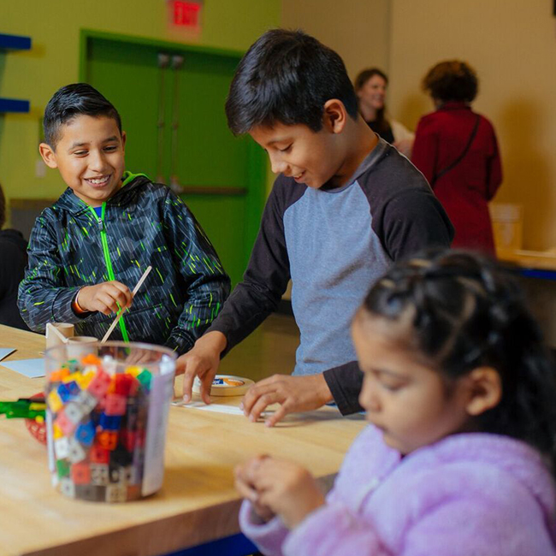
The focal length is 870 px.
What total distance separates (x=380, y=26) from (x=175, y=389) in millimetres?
5365

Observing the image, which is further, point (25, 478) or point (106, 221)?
point (106, 221)

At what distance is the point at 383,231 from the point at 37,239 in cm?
99

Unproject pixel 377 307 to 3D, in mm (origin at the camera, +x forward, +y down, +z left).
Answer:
(910, 31, -104)

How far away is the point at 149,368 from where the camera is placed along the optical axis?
3.46ft

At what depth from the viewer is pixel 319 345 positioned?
1681mm

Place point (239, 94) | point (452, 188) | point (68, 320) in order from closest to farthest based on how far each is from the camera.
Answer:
point (239, 94) < point (68, 320) < point (452, 188)

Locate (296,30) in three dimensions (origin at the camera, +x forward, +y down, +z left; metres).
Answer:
(1.63, -0.46, -0.03)

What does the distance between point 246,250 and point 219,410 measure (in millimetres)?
5758

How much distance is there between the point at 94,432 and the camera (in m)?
1.00

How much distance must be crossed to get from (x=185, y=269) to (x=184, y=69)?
15.9 feet

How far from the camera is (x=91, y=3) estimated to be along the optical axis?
5.98 meters

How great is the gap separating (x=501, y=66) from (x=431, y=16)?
2.31 feet

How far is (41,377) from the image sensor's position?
1.68 meters

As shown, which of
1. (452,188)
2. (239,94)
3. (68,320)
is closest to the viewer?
(239,94)

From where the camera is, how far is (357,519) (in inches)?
34.6

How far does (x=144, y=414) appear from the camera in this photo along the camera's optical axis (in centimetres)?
102

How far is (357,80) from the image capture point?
5852mm

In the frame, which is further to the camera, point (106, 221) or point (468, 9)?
point (468, 9)

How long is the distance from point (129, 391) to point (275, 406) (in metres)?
0.53

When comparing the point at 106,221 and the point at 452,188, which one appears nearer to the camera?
the point at 106,221

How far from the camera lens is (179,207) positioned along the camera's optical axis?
84.0 inches

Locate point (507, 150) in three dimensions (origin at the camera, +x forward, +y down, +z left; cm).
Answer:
(567, -83, -150)
